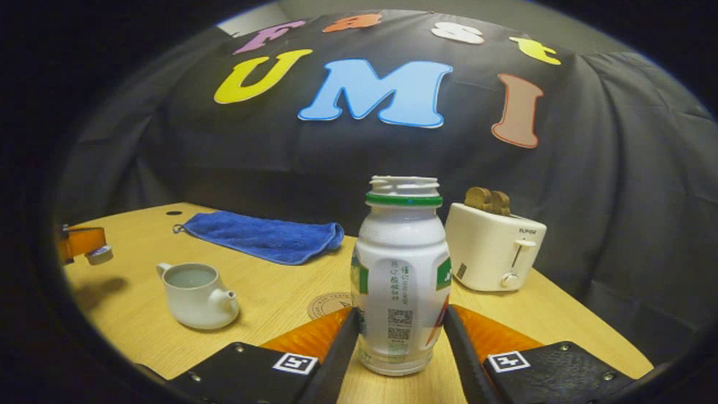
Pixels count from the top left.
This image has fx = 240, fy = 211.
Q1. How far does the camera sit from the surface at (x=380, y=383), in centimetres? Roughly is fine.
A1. 13 cm.

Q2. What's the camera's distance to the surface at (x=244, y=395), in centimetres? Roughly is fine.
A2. 4 cm.

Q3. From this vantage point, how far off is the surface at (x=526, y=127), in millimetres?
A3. 486 mm.

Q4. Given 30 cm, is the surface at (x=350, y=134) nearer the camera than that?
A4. Nope.

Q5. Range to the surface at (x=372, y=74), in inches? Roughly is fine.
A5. 22 in.

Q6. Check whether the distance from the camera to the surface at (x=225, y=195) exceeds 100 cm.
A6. Nope.

